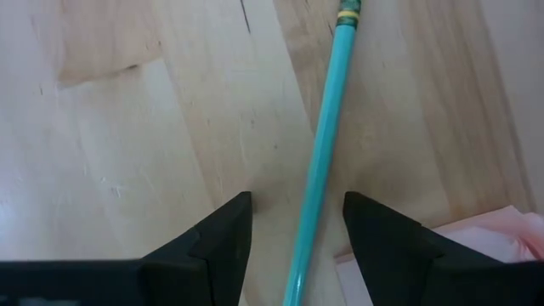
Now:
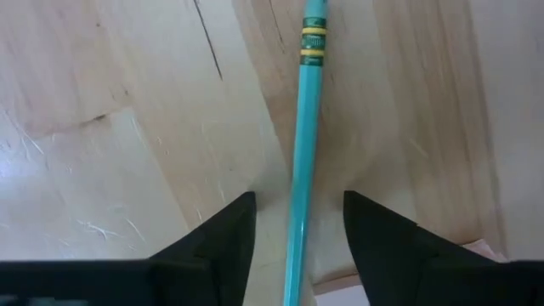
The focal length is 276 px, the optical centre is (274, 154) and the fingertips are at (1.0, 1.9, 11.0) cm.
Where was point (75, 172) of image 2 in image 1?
[99, 122]
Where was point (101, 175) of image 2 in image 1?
[124, 127]
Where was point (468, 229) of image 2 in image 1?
[495, 194]
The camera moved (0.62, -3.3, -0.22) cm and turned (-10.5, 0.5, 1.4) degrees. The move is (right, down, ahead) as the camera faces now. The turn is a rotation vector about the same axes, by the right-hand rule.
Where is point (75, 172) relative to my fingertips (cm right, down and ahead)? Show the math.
Match in image 1: (99, 122)
Lens distortion: small
Without the rotation = (99, 122) rotated by (10.5, -0.5, -1.4) degrees = (87, 73)
Parallax in y = 73 - 172 = -99 px
Pixels from centre = 73 - 154 = -81 px
Depth = (focal length × move down - pixels from centre × move ahead) / parallax = (276 × (-3.3) - (-81) × (-0.22)) / (-99) = (-910.8 - 17.82) / (-99) = -928.62 / (-99) = 9.4 cm
Right of the camera = (x - centre x) × depth / focal length = (75 - 274) × 9.4 / 276 = -6.8 cm
Down from the camera = (y - centre y) × depth / focal length = (172 - 154) × 9.4 / 276 = 0.6 cm
Offset = (right, down, depth) - fingertips = (-6.8, 0.6, 9.4) - (1.0, 1.9, 11.0) = (-7.8, -1.3, -1.6) cm
If I closed now, would that point be between the fingertips? no
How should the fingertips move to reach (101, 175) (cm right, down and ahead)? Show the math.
Match in image 1: (124, 127)
Lens distortion: small
Without the rotation = (124, 127) rotated by (10.5, -0.5, -1.4) degrees = (114, 78)
Parallax in y = 78 - 175 = -97 px
Pixels from centre = 78 - 154 = -76 px
Depth = (focal length × move down - pixels from centre × move ahead) / parallax = (276 × (-3.3) - (-76) × (-0.22)) / (-97) = (-910.8 - 16.72) / (-97) = -927.52 / (-97) = 9.6 cm
Right of the camera = (x - centre x) × depth / focal length = (101 - 274) × 9.6 / 276 = -6.0 cm
Down from the camera = (y - centre y) × depth / focal length = (175 - 154) × 9.6 / 276 = 0.7 cm
Offset = (right, down, depth) - fingertips = (-6.0, 0.7, 9.6) - (1.0, 1.9, 11.0) = (-7.0, -1.2, -1.4) cm
If I closed now, would that point be between the fingertips? no
